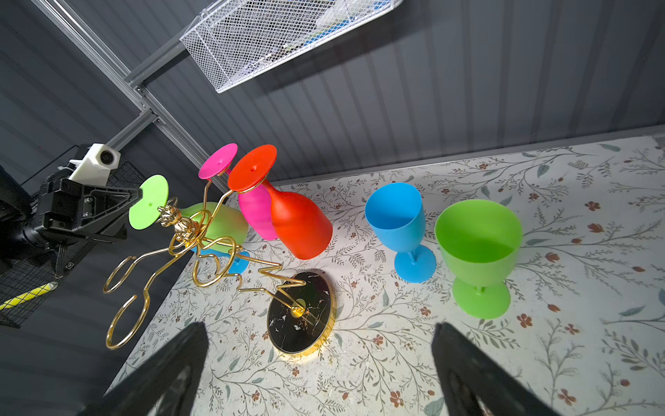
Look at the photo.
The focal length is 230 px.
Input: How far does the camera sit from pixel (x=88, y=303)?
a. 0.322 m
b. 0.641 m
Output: b
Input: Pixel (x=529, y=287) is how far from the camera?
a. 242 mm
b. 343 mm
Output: b
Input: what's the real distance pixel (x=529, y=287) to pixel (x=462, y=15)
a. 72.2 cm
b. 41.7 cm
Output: b
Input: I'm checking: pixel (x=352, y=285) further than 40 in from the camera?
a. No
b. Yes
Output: a
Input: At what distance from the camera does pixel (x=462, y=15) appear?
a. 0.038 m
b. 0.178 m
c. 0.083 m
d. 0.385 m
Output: d
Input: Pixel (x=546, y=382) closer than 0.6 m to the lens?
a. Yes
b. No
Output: a
